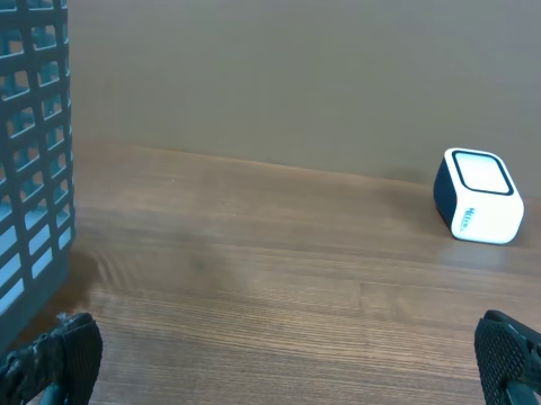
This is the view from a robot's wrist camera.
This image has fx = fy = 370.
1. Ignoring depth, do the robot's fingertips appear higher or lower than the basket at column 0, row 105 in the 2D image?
Lower.
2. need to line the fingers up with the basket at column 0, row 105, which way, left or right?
Left.
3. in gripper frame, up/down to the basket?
3.2 cm up.
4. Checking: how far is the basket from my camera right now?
~20.6 cm.
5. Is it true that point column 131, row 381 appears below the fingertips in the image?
Yes.
